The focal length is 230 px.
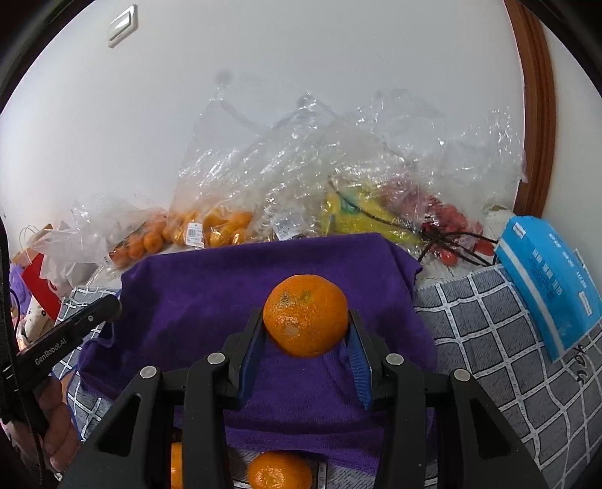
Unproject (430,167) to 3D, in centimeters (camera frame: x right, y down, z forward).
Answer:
(13.9, -9.7, 21.5)

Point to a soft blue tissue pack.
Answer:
(549, 278)

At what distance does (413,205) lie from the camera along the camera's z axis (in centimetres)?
24.8

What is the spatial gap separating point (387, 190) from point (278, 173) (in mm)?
151

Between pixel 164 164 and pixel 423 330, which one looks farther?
pixel 164 164

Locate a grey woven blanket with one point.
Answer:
(500, 338)

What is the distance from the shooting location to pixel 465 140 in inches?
11.27

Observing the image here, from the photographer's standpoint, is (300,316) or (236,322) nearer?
(300,316)

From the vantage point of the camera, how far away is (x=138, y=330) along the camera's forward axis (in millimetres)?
219

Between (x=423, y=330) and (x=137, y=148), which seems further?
(x=137, y=148)

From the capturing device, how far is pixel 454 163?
0.283 m

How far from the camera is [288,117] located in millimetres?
307

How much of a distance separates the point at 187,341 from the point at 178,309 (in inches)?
2.13

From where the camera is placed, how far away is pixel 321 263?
259 millimetres

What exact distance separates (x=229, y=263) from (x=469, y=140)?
0.426m

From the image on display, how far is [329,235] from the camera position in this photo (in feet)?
0.917

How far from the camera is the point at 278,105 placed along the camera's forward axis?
30.2 cm

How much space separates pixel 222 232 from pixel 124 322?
0.618 feet

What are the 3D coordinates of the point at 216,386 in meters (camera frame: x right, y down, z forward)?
(-0.029, 0.043, 0.063)

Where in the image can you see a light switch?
(122,25)
